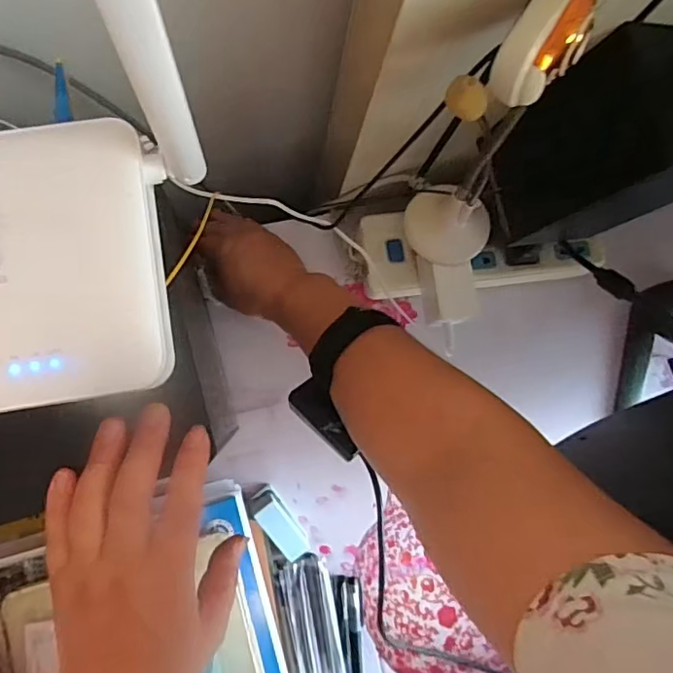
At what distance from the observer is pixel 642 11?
33.0 cm

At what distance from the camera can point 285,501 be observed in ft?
1.680

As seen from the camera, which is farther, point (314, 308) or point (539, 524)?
point (314, 308)

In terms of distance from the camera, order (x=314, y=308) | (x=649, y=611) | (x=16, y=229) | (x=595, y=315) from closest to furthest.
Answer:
(x=649, y=611) < (x=16, y=229) < (x=314, y=308) < (x=595, y=315)

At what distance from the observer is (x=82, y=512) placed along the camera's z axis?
10.26 inches

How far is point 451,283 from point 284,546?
0.882ft

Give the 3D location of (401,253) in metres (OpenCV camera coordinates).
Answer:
(0.058, -0.077, 0.508)

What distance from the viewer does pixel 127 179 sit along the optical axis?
0.258 metres

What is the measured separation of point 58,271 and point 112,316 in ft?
0.107

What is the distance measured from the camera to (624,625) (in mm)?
203

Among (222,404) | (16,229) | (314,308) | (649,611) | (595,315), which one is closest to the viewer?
(649,611)

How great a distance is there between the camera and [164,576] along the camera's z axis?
0.262m

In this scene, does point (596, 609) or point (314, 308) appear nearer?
point (596, 609)

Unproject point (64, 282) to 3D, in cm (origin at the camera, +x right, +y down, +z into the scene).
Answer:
(-12.8, -2.6, 24.7)

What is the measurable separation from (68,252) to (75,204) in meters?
0.024

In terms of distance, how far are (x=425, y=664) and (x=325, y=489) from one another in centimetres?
17.5

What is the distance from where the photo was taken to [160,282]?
27.5cm

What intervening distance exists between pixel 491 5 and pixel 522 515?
0.257 metres

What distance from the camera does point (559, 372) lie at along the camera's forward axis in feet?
1.958

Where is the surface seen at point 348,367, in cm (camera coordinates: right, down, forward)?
(0.7, 2.0, 36.8)

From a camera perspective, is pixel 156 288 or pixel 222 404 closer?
pixel 156 288

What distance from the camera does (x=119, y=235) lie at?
254mm

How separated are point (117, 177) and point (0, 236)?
61 mm
